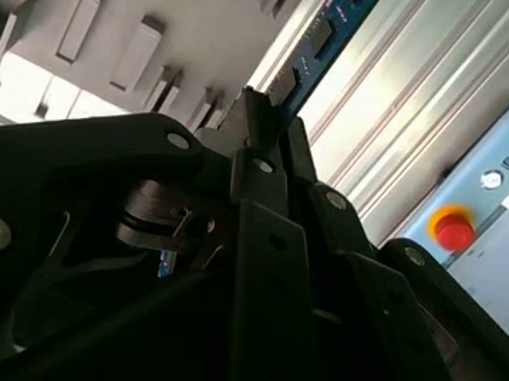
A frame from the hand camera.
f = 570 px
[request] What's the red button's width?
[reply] roughly 0.029 m
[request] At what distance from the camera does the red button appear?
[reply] Roughly 0.438 m.
